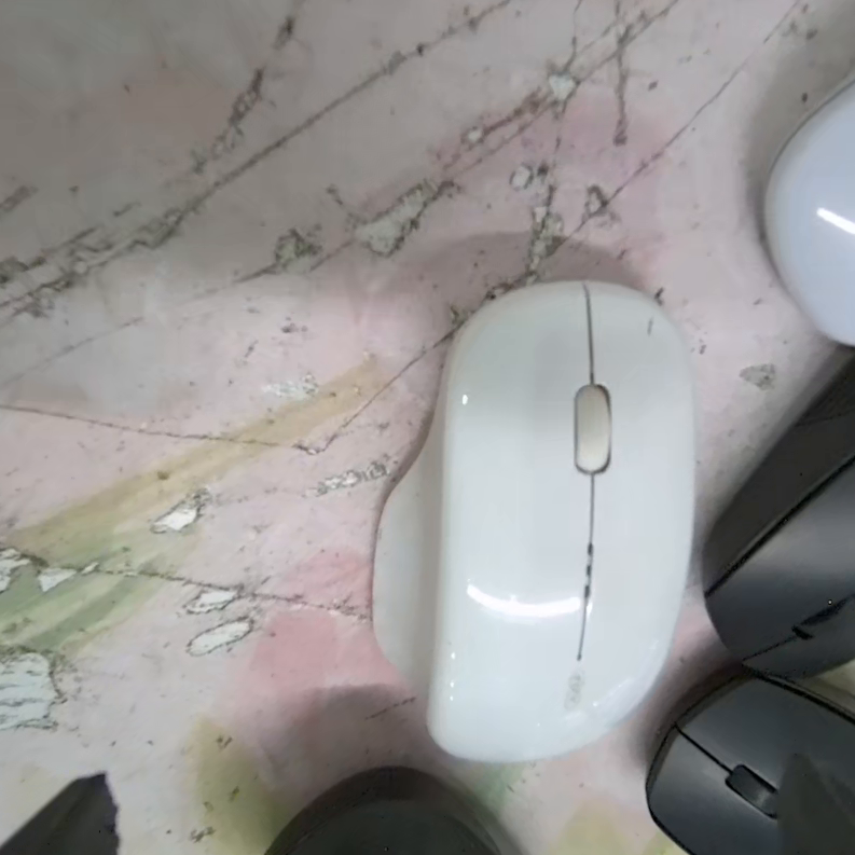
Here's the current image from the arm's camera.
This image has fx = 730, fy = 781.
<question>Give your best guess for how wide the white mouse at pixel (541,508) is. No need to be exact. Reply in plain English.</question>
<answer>The white mouse at pixel (541,508) is approximately 7 centimeters in width.</answer>
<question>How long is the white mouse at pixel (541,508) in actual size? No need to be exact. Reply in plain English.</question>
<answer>End to end, the white mouse at pixel (541,508) spans about 10 centimeters.</answer>
